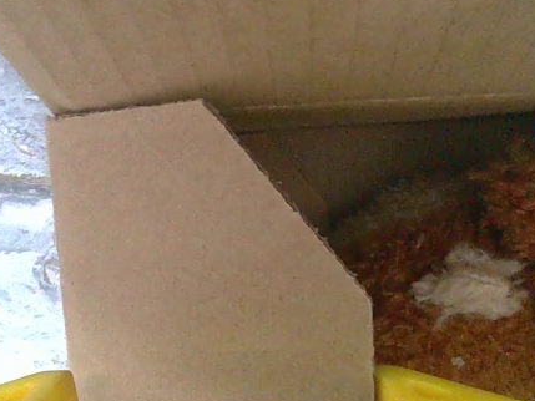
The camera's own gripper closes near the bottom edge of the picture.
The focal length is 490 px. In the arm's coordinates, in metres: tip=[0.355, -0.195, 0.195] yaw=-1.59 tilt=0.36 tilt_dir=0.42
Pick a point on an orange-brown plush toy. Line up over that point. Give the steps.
Orange-brown plush toy: pixel (504, 273)
Going straight down, the gripper lands at: (216, 395)
Error right in the picture: about 0.081 m
Error up in the picture: about 0.007 m
Picture right, in the arm's axes = (cos(yaw), sin(yaw)) = (cos(-1.59), sin(-1.59)) = (-0.019, -1.000)
Picture up, in the arm's axes = (-sin(yaw), cos(yaw)) = (1.000, -0.019)
Move = error right * picture right + error up * picture up = 0.081 * (-0.019, -1.000) + 0.007 * (1.000, -0.019) = (0.005, -0.081) m
Goal = tip + move = (0.355, -0.195) + (0.005, -0.081) = (0.360, -0.276) m
Distance to move = sqrt(0.005^2 + (-0.081)^2) = 0.081 m
Lined up before the move (within 0.02 m)? 0.081 >= 0.02, so no
